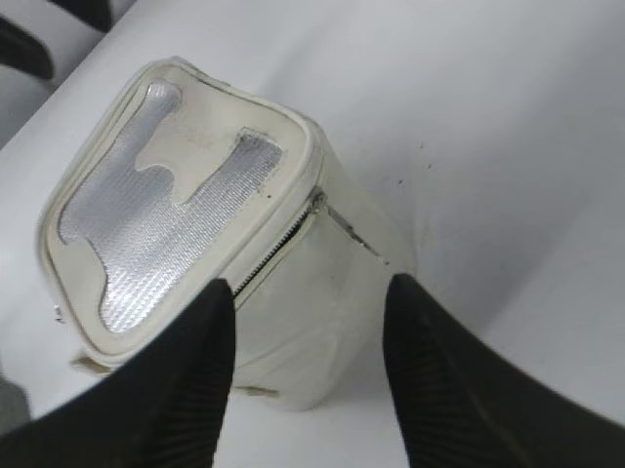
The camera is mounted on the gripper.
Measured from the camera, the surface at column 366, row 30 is 34 centimetres away.
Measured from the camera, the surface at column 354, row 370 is 23 centimetres away.
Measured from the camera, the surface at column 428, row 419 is 9 centimetres away.
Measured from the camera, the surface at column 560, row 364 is 20 centimetres away.
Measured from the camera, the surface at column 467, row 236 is 24 centimetres away.
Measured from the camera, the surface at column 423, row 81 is 30 centimetres away.
